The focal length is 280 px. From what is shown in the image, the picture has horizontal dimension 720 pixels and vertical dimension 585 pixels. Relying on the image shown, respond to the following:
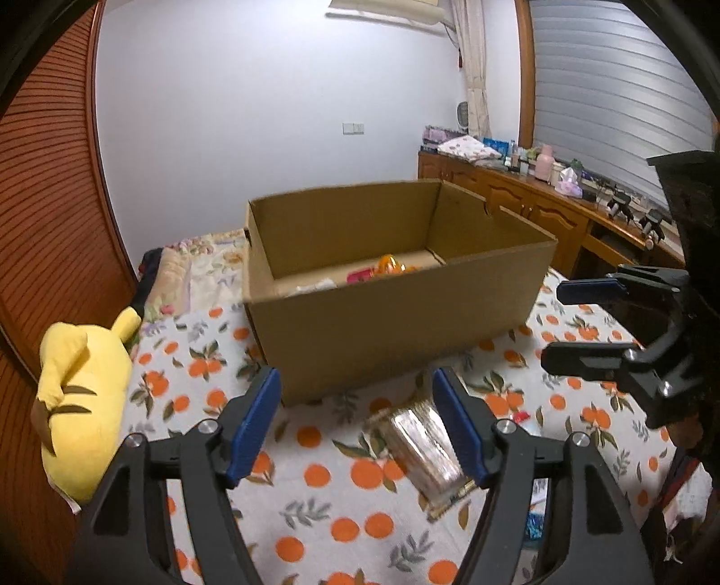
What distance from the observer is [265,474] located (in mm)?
174

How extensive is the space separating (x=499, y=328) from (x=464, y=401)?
0.758 feet

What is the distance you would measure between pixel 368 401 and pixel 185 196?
2.013 m

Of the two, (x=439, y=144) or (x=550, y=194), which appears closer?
(x=550, y=194)

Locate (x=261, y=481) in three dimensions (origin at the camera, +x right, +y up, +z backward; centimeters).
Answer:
(-7.5, -14.0, -16.9)

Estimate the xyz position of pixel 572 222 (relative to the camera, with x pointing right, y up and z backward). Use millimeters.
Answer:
(1051, 374, -1018)

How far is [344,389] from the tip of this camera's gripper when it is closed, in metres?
0.118

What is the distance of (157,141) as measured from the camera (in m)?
1.272

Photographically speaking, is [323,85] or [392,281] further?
[323,85]

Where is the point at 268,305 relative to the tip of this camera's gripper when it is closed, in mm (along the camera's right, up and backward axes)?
(-53, 31, -27)

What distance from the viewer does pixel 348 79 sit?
1.534m

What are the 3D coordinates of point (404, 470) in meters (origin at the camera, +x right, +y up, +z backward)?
(0.035, -0.131, -0.180)

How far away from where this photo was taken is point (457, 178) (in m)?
1.749

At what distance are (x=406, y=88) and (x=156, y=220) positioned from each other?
7.061ft

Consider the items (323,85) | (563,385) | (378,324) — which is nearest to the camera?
(378,324)

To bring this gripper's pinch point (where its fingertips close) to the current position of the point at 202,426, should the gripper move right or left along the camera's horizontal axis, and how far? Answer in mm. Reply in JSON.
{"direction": "left", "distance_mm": 48}

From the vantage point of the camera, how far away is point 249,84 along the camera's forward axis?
1323 millimetres

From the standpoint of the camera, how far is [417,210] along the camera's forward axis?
418mm

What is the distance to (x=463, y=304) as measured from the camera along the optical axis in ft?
0.735

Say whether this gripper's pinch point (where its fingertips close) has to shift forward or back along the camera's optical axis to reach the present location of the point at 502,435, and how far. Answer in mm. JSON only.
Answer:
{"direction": "back", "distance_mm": 63}

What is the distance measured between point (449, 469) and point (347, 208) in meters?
0.341

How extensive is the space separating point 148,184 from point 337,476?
2.136 m

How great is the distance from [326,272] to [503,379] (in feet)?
0.916

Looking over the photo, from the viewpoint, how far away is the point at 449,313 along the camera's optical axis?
0.224 m

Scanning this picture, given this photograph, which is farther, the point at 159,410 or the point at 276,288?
the point at 276,288

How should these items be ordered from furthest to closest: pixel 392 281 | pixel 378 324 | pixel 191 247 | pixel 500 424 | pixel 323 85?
pixel 323 85, pixel 191 247, pixel 378 324, pixel 392 281, pixel 500 424

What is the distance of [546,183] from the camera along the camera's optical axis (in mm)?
1279
